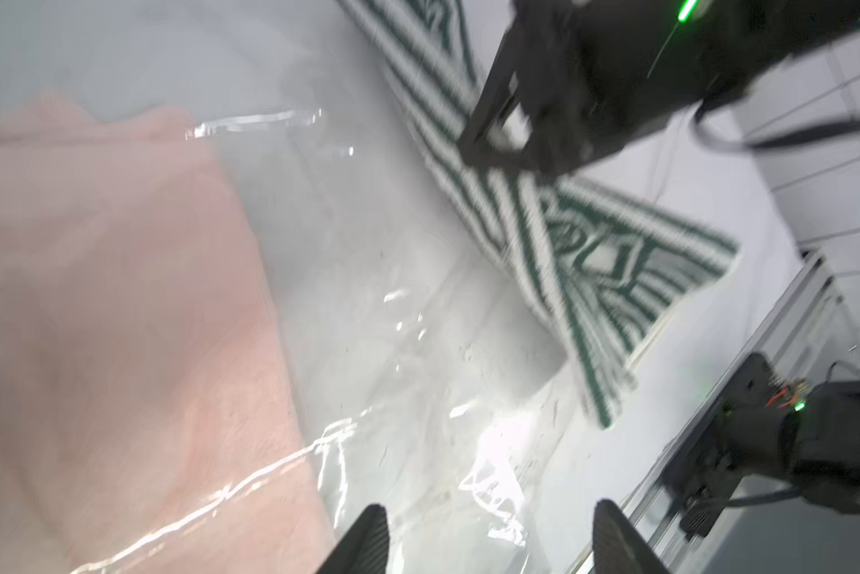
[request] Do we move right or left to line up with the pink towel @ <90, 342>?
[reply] left
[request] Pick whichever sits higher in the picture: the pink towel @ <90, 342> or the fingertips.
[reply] the pink towel @ <90, 342>
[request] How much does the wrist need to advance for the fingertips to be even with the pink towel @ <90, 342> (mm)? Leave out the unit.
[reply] 109
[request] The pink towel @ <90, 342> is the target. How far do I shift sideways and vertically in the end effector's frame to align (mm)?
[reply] left: 204, then down: 22
